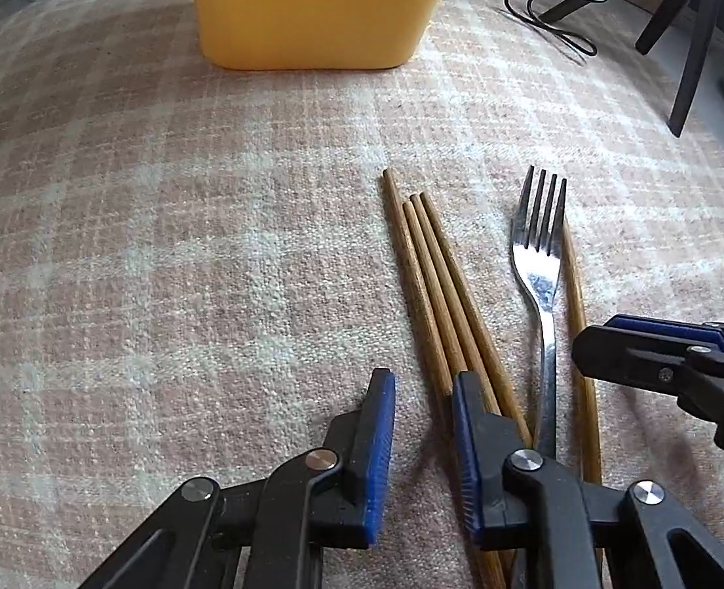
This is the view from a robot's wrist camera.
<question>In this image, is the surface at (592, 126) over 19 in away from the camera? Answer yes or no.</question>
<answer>no</answer>
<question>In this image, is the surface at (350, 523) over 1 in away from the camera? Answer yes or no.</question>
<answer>yes</answer>
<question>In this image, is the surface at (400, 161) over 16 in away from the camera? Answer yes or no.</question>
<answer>no</answer>
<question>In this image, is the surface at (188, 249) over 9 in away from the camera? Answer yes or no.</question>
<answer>no</answer>
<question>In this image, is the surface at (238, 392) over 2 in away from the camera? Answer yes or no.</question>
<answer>yes</answer>
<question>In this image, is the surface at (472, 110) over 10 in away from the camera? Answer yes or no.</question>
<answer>no</answer>
